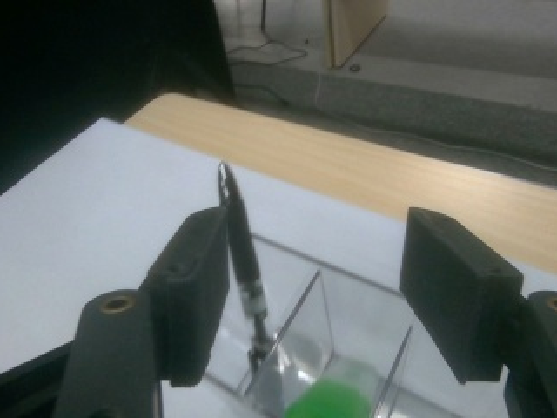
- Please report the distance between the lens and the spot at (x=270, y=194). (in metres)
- Roughly 0.339 metres.
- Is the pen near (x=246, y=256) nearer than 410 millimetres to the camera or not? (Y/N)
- Y.
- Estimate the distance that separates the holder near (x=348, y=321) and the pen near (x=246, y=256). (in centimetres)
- Roughly 5.8 centimetres.
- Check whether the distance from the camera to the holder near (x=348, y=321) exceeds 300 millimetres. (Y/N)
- N.
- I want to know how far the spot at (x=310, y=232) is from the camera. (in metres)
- Roughly 0.304 metres.
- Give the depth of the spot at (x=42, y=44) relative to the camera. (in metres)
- Roughly 0.999 metres.
